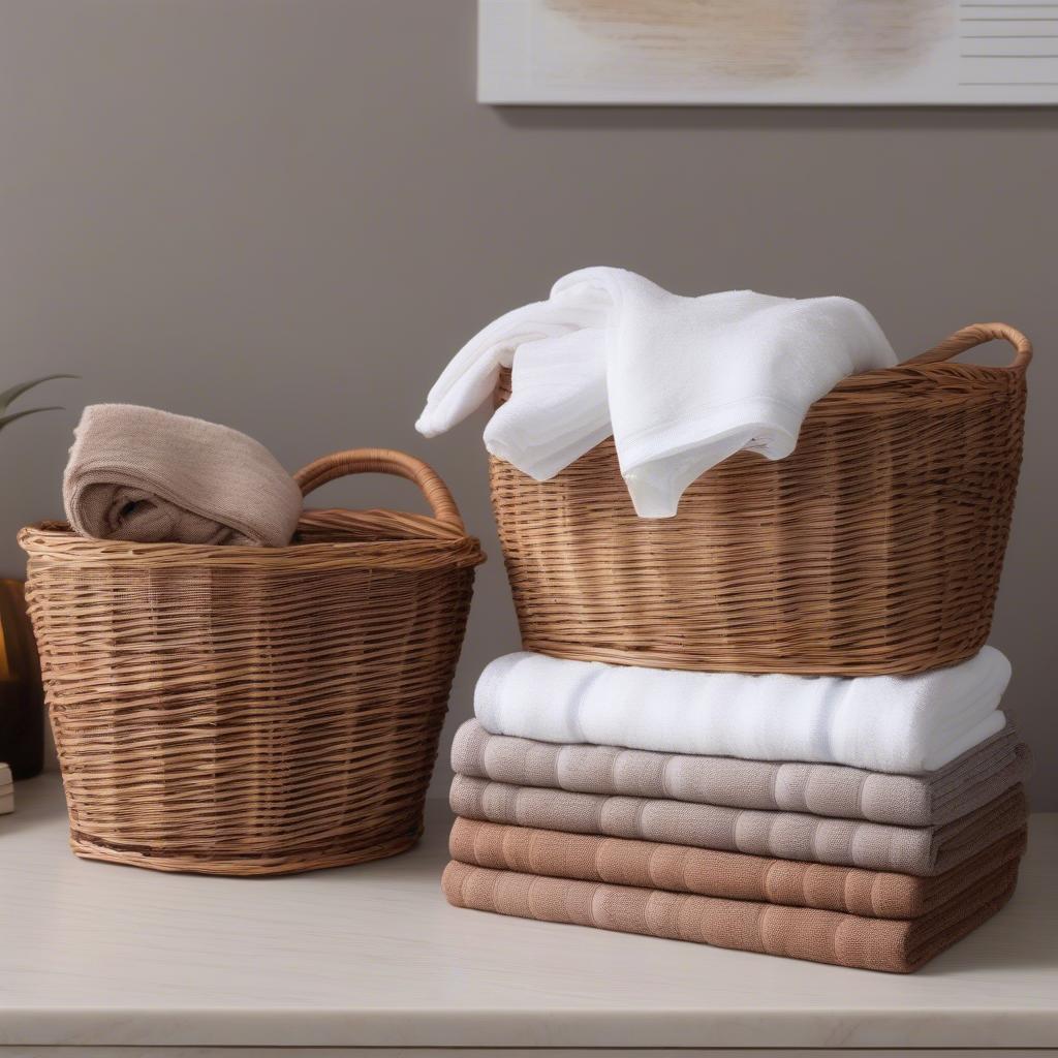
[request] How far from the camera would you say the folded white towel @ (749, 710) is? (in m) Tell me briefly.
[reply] Somewhere near 1.2 metres.
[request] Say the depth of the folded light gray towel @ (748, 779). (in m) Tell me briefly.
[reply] 1.2 metres or so.
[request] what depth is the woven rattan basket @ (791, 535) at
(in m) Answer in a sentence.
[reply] I'd estimate 1.3 metres.
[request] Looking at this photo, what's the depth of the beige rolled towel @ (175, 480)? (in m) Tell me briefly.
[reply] Roughly 1.4 metres from the viewpoint.
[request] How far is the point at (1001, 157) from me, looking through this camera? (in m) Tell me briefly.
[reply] 1.7 metres or so.
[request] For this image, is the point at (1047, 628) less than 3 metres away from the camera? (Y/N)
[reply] Y
